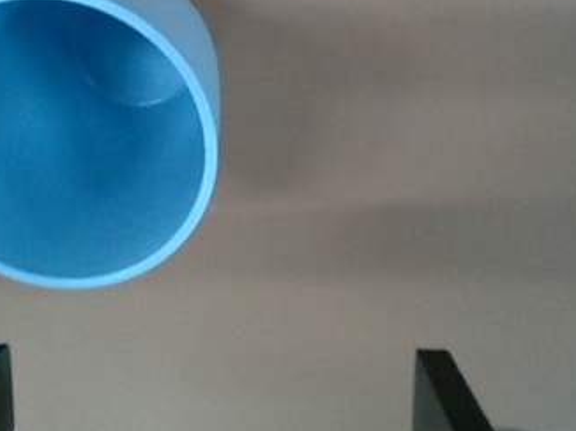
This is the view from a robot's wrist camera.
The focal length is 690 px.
Robot, how far are your fingertips from the cup at pixel (57, 105) in meters? Round it. Reply in plain English.
Distance from the fingertips to the cup at pixel (57, 105): 0.12 m.
